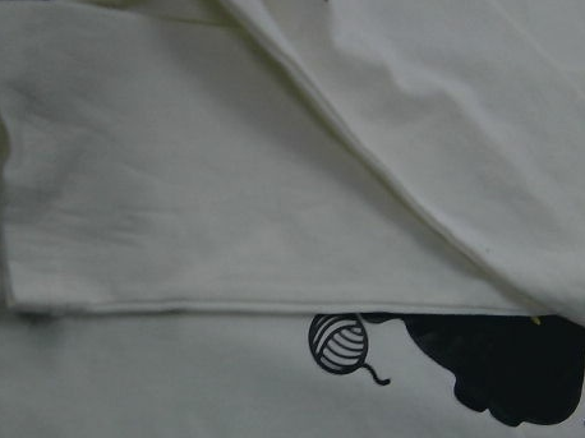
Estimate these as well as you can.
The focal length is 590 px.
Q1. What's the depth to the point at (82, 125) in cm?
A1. about 22.6 cm

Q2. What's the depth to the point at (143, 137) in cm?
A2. about 23.5 cm

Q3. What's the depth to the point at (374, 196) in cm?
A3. about 27.8 cm

